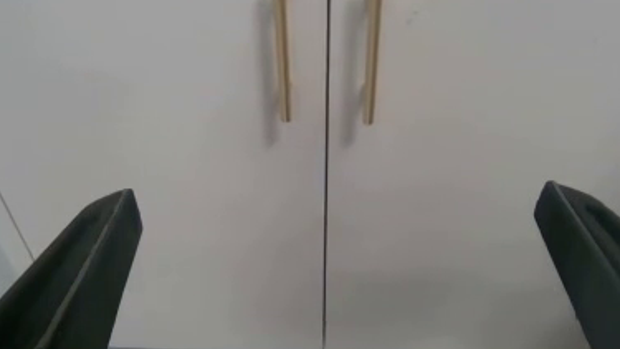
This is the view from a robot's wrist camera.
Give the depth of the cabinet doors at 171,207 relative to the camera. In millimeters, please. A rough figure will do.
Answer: around 627 mm
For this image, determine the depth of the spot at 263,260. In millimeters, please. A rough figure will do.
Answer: around 680 mm
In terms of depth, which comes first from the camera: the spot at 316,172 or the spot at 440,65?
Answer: the spot at 440,65
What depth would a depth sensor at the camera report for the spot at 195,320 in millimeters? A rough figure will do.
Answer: around 762 mm
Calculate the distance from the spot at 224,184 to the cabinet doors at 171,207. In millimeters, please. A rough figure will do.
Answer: around 76 mm
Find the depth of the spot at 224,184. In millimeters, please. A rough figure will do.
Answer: around 604 mm
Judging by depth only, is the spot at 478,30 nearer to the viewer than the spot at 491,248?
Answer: yes
